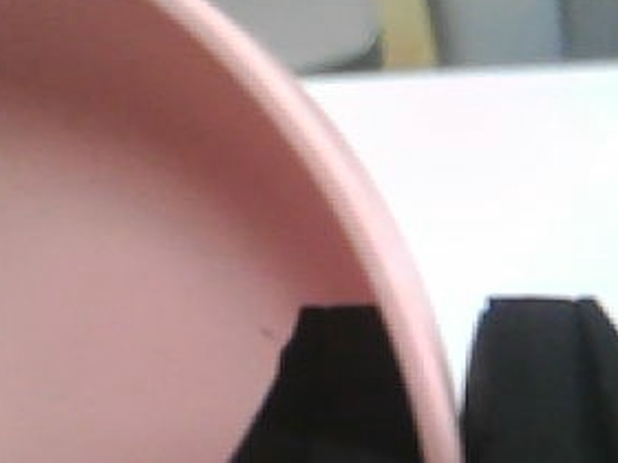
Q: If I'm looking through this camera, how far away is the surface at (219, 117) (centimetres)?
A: 13.1 centimetres
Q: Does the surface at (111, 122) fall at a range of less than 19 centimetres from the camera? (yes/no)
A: yes
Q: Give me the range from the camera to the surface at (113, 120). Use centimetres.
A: 14.1 centimetres
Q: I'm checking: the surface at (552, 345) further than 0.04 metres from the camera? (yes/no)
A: yes
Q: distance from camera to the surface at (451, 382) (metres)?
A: 0.094 metres
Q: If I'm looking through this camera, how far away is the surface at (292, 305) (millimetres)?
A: 141 millimetres
